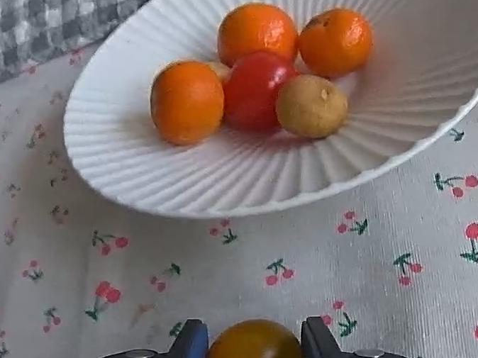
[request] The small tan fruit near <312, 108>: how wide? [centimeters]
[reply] 2.9 cm
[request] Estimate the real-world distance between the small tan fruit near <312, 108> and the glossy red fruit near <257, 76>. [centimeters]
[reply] 3.4 cm
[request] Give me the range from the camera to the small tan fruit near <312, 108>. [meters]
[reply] 0.208 m
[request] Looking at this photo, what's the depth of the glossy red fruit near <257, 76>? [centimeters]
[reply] 22.7 cm
